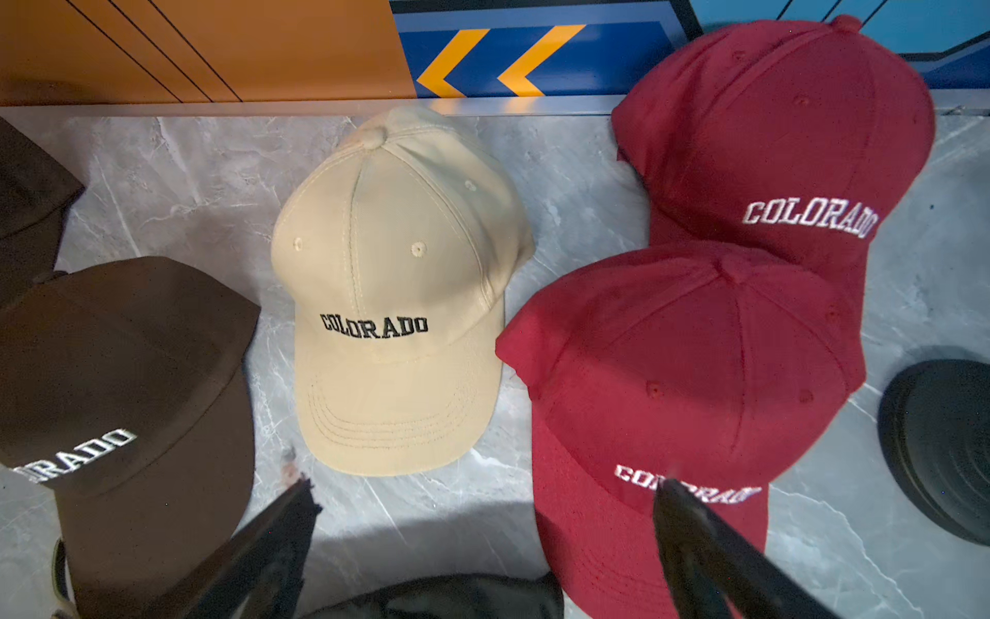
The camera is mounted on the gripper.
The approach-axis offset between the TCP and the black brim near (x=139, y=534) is 8.6 centimeters.
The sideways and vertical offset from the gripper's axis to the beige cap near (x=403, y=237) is 5.1 centimeters left and 2.6 centimeters up.
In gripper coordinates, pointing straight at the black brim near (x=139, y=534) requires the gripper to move down.
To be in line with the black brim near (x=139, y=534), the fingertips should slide 24.5 centimeters left.
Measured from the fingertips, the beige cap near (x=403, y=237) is 15.5 centimeters away.
